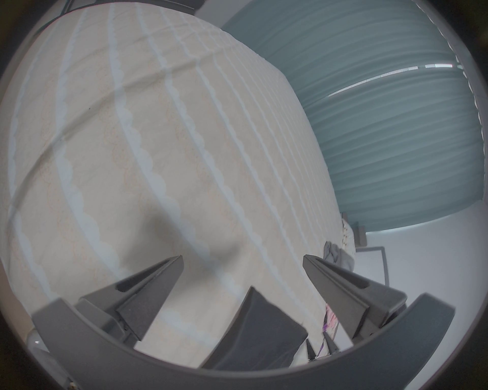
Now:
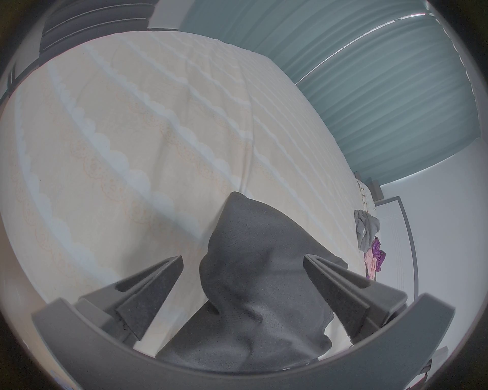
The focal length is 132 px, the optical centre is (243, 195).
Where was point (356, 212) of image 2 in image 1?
[328, 243]
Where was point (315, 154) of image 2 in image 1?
[281, 149]
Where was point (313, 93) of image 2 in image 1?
[318, 121]
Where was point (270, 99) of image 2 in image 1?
[243, 80]
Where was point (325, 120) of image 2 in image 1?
[324, 151]
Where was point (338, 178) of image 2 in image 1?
[313, 196]
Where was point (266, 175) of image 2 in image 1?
[163, 104]
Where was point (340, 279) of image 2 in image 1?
on the gripper
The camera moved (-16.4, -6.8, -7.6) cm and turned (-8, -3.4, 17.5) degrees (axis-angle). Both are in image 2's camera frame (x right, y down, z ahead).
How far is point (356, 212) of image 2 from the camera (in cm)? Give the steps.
Match in image 1: (328, 243)
Lens distortion: too large to triangulate
Depth by eye ~ 56.8 cm
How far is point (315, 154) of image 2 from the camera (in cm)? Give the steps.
Match in image 1: (281, 149)
Lens distortion: too large to triangulate
Depth by eye ~ 39.6 cm
